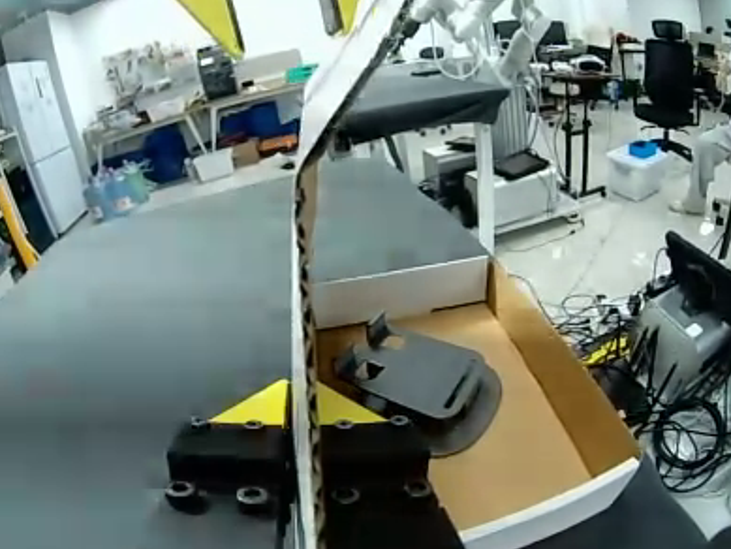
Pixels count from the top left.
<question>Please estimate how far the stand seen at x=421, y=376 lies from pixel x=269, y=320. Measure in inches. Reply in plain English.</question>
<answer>It's about 6.0 inches.</answer>
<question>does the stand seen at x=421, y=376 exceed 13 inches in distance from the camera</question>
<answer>No.</answer>
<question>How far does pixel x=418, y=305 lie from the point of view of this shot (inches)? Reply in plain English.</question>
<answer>Depth: 11.8 inches.</answer>
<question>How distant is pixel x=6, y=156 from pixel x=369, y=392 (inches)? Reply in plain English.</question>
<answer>Approximately 169.4 inches.</answer>
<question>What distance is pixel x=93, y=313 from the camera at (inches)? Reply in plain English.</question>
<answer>Close to 14.5 inches.</answer>
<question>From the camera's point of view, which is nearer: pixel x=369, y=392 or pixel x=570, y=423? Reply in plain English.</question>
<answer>Going with pixel x=570, y=423.</answer>
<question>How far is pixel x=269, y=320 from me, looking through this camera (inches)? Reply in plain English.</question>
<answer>Approximately 12.7 inches.</answer>
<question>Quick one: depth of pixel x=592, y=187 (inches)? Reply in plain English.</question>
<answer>Maybe 88.4 inches.</answer>
